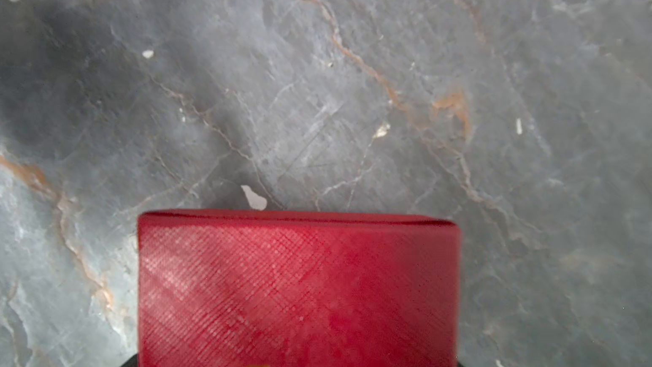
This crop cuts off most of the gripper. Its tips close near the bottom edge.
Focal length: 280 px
Which horizontal and vertical shift centers the end effector on the small red box at (x=298, y=312) (centimeters)? right by 0.2; up by 3.3
How far away does the small red box at (x=298, y=312) sit from the point where this was shot (centimeters)? 7.1
